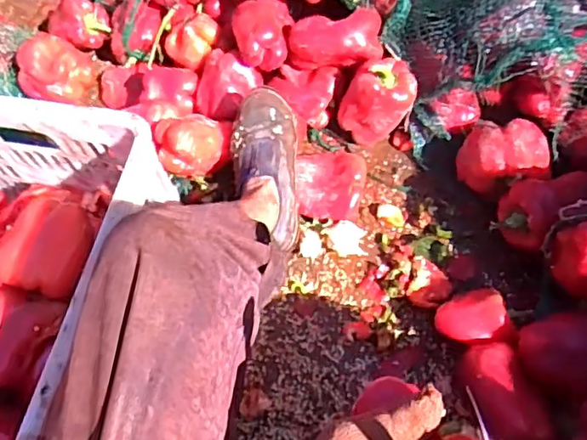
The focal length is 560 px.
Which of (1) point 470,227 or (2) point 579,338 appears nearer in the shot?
(2) point 579,338

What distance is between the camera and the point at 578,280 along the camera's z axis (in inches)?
25.24

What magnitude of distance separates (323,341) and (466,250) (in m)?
0.235

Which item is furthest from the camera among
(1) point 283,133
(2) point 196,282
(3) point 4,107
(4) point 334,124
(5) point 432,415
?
(4) point 334,124

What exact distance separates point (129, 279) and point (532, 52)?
1.912ft

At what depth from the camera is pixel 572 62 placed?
0.726 metres

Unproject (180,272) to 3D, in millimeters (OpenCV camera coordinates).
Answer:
(-70, 33, 352)

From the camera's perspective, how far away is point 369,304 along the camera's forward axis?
748 mm

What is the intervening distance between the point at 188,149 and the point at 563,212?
48.2 centimetres

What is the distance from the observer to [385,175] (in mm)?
848

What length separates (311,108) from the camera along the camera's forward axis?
83.6 centimetres

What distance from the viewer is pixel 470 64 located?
74.2cm

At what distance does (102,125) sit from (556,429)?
57.1 cm

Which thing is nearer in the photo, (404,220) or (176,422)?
(176,422)

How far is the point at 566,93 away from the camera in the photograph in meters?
0.752

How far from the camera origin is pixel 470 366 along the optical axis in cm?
63.7

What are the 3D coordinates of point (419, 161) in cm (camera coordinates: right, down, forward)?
(18.9, -8.7, 84.3)

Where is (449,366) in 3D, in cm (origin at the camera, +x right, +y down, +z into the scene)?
(19.4, 18.3, 70.3)

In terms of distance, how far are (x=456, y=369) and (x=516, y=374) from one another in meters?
0.069

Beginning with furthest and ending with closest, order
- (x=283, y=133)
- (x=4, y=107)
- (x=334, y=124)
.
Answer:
(x=334, y=124), (x=283, y=133), (x=4, y=107)

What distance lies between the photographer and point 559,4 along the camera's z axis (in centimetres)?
69.2

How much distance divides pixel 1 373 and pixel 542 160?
672mm

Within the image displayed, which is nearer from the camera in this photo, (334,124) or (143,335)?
(143,335)
